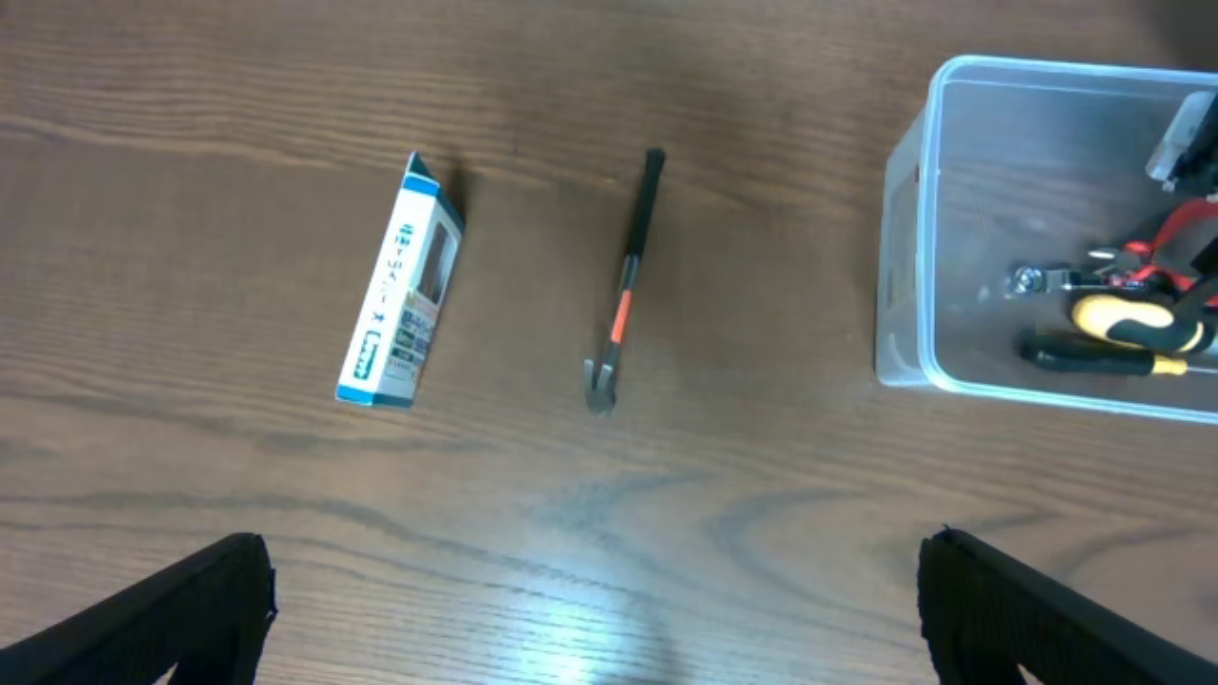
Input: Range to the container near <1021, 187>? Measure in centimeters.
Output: 41.9
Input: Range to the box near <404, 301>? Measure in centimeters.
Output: 34.9
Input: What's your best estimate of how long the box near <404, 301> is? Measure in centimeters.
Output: 13.0
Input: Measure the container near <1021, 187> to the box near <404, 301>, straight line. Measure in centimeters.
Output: 41.2
